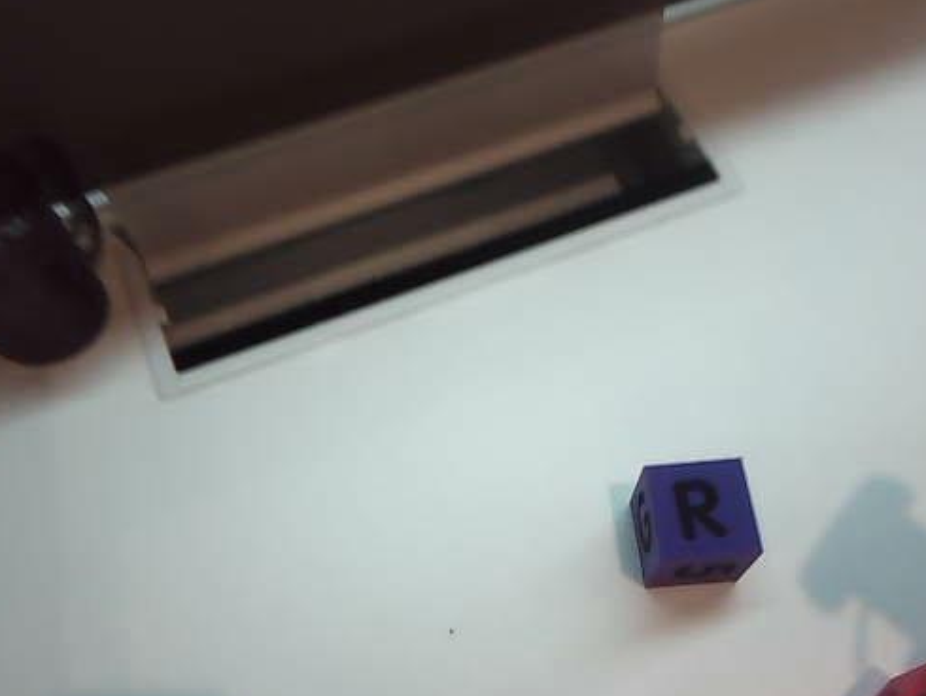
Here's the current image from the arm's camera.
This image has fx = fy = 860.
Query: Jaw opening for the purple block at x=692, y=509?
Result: approximately 61 millimeters
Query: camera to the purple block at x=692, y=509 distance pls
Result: approximately 425 millimeters
